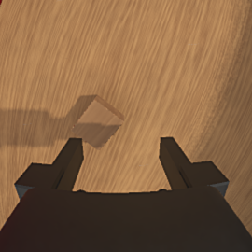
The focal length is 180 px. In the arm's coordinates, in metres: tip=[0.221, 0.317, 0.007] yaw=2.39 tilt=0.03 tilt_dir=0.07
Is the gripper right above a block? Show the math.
Block: pixel (98, 123)
Where the gripper would land: (122, 123)
Offset right in the picture ≈ -0.025 m
Offset up in the picture ≈ 0.008 m
Picture right, in the arm's axes = (cos(yaw), sin(yaw)) = (cos(2.39), sin(2.39)) = (-0.731, 0.683)
Picture up, in the arm's axes = (-sin(yaw), cos(yaw)) = (-0.683, -0.731)
Move = offset right * picture right + offset up * picture up = -0.025 * (-0.731, 0.683) + 0.008 * (-0.683, -0.731) = (0.013, -0.023) m
New position = tip + move = (0.221, 0.317) + (0.013, -0.023) = (0.234, 0.294) m
Distance to move = sqrt(0.013^2 + (-0.023)^2) = 0.026 m
Lined up (within 0.02 m)? 0.026 >= 0.02, so no
